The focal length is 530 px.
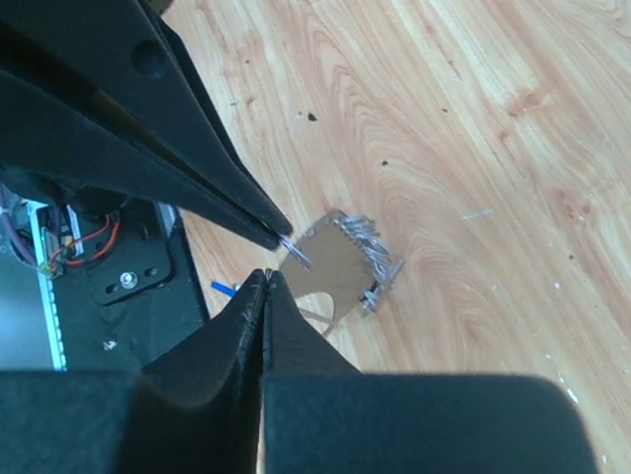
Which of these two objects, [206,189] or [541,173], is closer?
[206,189]

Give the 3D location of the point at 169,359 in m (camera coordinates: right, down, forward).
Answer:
(-0.024, 0.020, 0.086)

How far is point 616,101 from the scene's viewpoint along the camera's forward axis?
396 millimetres

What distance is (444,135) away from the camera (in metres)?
0.41

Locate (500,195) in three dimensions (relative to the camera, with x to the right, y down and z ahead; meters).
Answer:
(0.133, -0.030, 0.391)

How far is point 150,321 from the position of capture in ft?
1.34

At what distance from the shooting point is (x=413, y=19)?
0.45m

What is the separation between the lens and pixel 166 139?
0.13 metres

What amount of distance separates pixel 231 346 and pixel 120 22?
0.07 meters

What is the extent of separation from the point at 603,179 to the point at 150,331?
0.35 m

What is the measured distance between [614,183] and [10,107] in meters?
0.39

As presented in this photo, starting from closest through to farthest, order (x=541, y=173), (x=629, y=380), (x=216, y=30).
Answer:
1. (x=629, y=380)
2. (x=541, y=173)
3. (x=216, y=30)

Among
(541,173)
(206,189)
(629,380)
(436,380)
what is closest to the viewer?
(436,380)

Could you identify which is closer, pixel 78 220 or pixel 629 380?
pixel 629 380

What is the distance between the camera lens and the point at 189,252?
42.6cm

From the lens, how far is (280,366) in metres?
0.08

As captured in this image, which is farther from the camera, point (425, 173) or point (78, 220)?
point (78, 220)

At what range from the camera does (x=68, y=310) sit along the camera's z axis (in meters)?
0.42

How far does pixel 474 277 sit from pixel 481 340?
4.3cm

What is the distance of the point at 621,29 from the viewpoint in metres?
0.41

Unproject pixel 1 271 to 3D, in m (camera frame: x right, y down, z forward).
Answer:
(-0.273, 0.030, 0.450)

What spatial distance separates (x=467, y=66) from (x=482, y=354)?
22.3cm

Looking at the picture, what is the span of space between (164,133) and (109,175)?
16 mm
